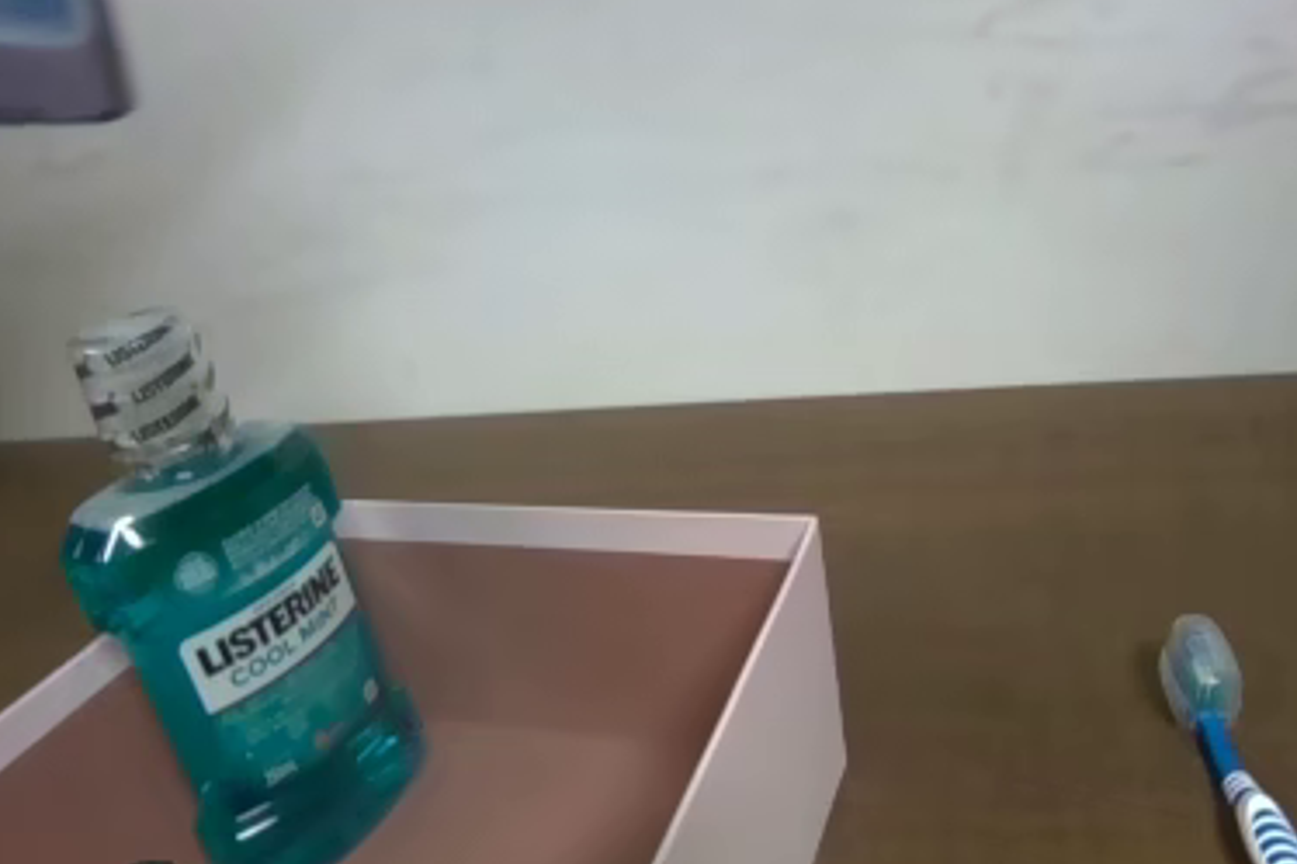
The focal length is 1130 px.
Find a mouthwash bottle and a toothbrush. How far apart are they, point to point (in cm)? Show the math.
Mouthwash bottle: pixel (202, 563), depth ≈ 29.8 cm
Toothbrush: pixel (1198, 654), depth ≈ 35.8 cm
Gap across the image ≈ 29.1 cm
Depth gap = 35.8 - 29.8 = 6.0 cm
Total distance = sqrt(gap across the image^2 + depth gap^2) = sqrt(29.1^2 + 6.0^2) = 29.7 cm
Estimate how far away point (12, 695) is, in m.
0.477
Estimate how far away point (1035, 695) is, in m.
0.386
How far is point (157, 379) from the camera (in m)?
0.284
